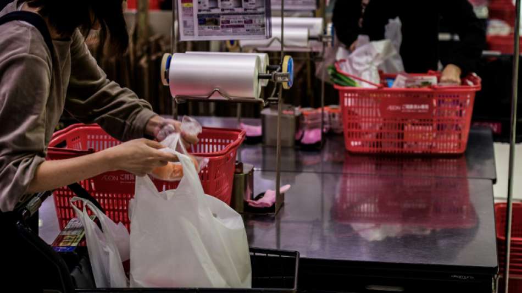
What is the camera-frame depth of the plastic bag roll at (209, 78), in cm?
211.7
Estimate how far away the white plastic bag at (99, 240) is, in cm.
169.2
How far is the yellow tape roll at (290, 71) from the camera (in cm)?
219.7
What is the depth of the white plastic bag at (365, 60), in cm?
317.8
